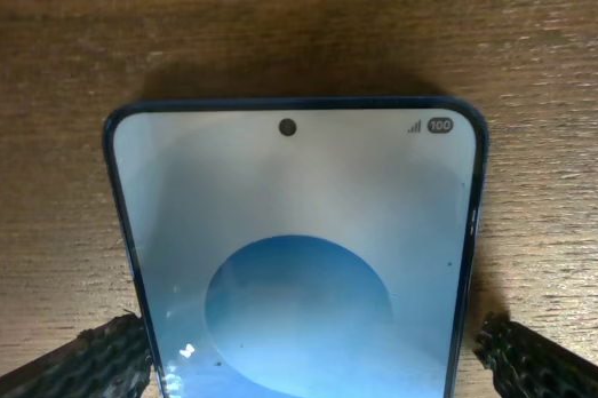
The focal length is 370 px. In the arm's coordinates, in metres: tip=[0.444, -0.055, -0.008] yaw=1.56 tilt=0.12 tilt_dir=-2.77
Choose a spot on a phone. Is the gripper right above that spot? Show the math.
Phone: pixel (297, 200)
Where the gripper would land: (323, 338)
Error right in the image ≈ -0.005 m
Error up in the image ≈ 0.038 m
Image right, in the arm's axes = (cos(yaw), sin(yaw)) = (cos(1.56), sin(1.56)) = (0.011, 1.000)
Image up, in the arm's axes = (-sin(yaw), cos(yaw)) = (-1.000, 0.011)
Move = error right × image right + error up × image up = -0.005 × (0.011, 1.000) + 0.038 × (-1.000, 0.011) = (-0.038, -0.005) m
Goal = tip + move = (0.444, -0.055) + (-0.038, -0.005) = (0.406, -0.060) m
Length of the move = √((-0.038)² + (-0.005)²) = 0.038 m
Lined up (within 0.02 m)? 0.038 ≥ 0.02, so no
